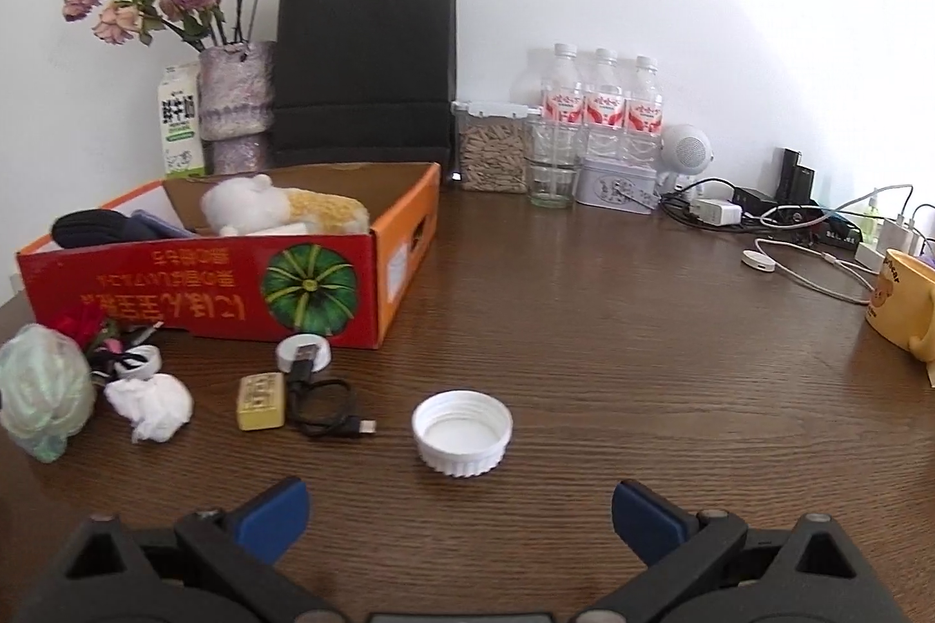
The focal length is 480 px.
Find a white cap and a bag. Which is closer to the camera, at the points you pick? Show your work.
White cap: pixel (462, 428), depth ≈ 20.4 cm
Bag: pixel (366, 71), depth ≈ 54.4 cm
Compare the depths: 20.4 < 54.4
Closer to the camera: white cap
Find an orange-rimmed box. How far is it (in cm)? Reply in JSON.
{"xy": [212, 286], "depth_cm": 25.8}
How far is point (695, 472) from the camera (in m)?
0.200
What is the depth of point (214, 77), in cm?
53.4
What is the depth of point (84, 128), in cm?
66.6
